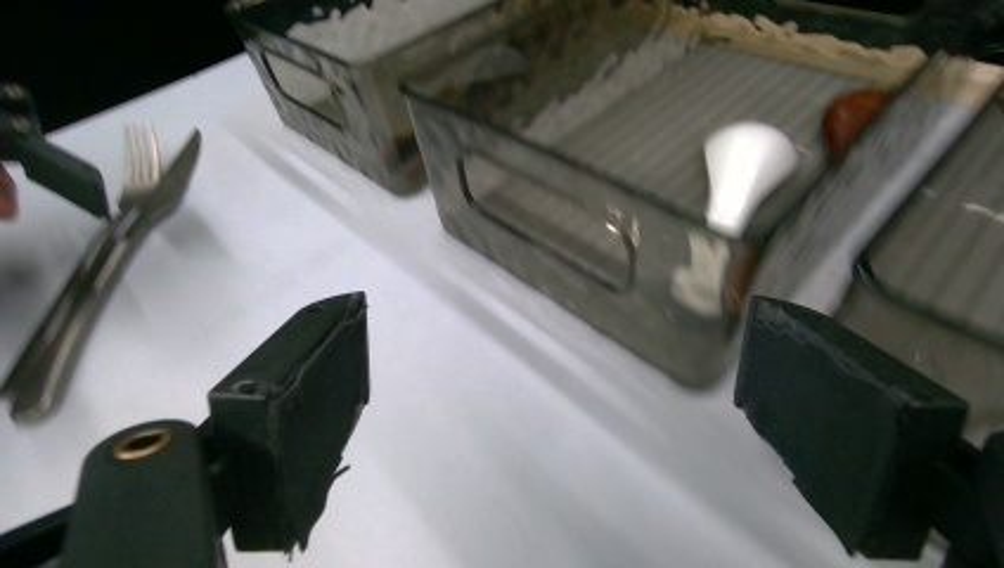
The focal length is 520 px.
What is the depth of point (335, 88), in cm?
25.3
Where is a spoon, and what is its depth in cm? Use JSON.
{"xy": [751, 155], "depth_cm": 24.3}
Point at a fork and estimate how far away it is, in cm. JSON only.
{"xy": [46, 360], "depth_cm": 23.3}
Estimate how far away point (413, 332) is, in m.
0.219
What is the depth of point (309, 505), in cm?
7.1
